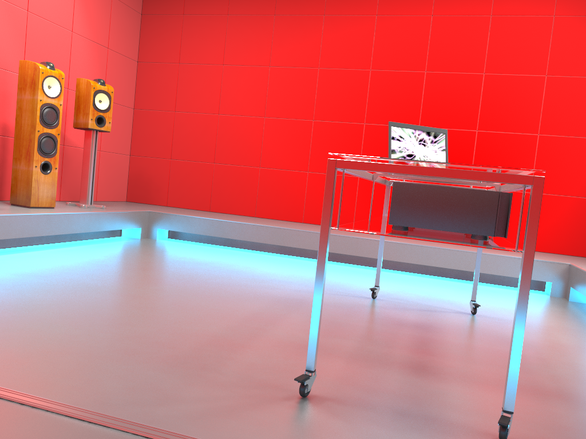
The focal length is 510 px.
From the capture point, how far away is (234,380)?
1503 mm

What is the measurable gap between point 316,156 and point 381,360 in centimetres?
327

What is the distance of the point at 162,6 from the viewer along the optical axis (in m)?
5.32

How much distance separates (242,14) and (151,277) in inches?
128

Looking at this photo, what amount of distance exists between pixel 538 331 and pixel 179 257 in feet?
7.73

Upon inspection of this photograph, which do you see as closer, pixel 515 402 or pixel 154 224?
pixel 515 402

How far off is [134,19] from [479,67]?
11.4 feet

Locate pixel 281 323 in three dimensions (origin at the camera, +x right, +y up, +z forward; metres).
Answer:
(-0.05, -0.45, 2.18)

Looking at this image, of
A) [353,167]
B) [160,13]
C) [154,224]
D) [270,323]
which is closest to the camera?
[353,167]

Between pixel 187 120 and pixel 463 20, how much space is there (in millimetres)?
2812

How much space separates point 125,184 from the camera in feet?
17.9

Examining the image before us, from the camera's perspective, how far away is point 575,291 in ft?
11.5

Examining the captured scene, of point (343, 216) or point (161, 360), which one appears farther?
point (343, 216)

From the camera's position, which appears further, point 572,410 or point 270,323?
point 270,323

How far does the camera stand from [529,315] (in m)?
2.87

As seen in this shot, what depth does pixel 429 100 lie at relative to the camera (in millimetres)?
4587

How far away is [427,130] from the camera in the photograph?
2662 mm

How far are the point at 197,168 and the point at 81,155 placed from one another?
1.11 m

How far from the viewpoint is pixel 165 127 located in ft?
17.6

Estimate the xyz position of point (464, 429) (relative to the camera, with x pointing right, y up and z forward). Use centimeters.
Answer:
(45, -55, 133)

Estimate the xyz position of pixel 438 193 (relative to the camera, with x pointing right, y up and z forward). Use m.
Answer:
(0.47, 0.08, 1.62)

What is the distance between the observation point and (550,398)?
1.62 m

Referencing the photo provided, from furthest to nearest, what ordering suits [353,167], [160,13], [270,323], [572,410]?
[160,13], [270,323], [572,410], [353,167]
